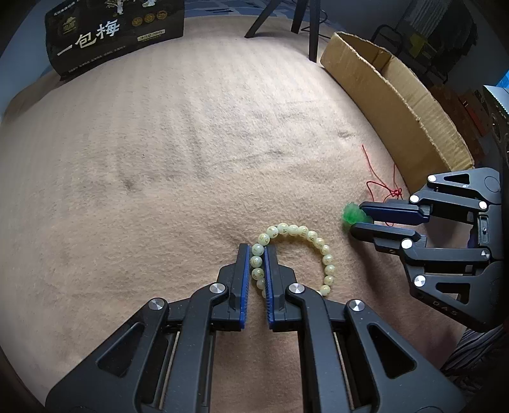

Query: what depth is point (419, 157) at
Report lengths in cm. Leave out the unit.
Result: 14.2
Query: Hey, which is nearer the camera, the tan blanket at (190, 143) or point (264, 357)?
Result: point (264, 357)
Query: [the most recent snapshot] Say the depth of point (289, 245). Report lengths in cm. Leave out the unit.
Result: 13.0
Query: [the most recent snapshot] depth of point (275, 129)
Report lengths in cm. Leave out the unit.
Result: 16.6
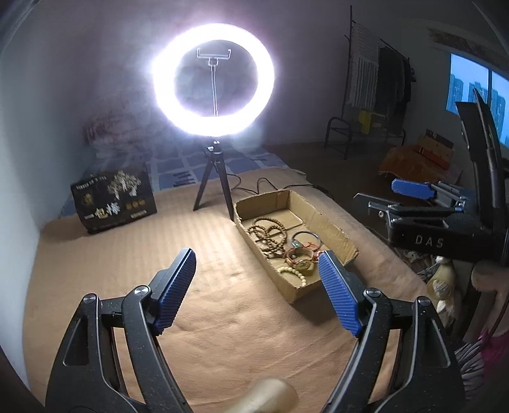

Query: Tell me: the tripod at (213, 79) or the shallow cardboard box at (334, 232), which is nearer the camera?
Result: tripod
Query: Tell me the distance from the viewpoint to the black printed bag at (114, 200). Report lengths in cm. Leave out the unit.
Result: 42.2
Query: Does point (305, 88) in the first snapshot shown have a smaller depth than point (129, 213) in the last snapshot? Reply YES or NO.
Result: YES
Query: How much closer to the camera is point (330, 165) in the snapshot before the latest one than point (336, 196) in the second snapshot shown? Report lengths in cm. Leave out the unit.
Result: 106.3
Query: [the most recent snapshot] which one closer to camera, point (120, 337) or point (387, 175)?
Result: point (120, 337)
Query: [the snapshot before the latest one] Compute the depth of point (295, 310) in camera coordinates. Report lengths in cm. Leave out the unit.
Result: 6.9
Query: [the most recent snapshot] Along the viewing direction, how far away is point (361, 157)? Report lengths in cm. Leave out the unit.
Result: 189.1
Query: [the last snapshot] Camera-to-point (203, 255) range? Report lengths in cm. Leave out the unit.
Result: 39.9
